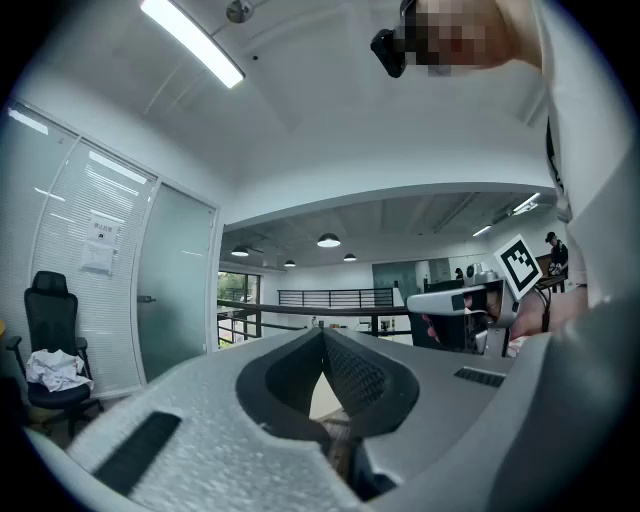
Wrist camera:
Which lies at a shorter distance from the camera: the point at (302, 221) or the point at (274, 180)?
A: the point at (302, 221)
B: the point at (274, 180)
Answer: B
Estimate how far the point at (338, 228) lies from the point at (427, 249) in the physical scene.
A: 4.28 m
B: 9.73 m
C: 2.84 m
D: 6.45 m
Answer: A
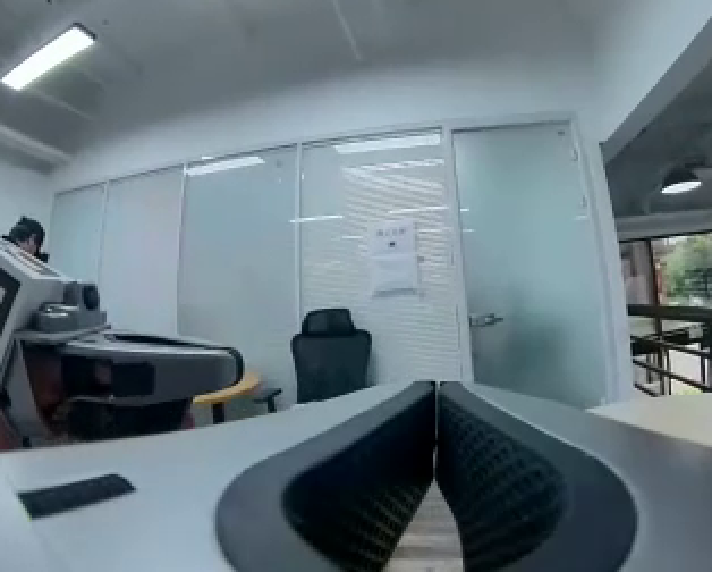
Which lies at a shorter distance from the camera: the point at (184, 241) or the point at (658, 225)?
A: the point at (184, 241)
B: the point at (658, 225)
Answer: A
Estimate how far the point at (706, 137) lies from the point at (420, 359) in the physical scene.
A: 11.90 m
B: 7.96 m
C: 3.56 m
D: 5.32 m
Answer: D
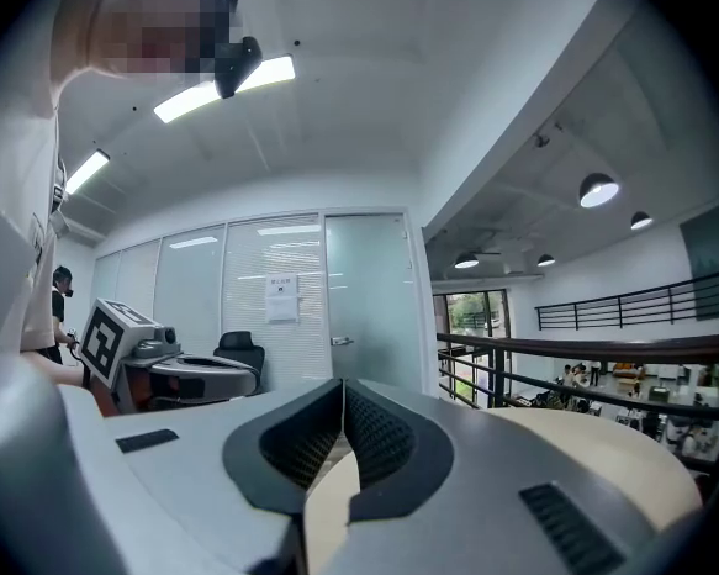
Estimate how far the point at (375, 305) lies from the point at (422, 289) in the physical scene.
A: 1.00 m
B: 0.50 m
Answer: B
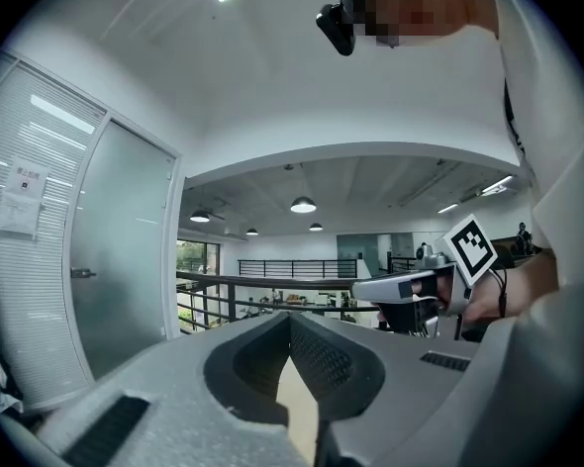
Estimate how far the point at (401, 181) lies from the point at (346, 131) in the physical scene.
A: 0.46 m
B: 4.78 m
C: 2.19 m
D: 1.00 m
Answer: B
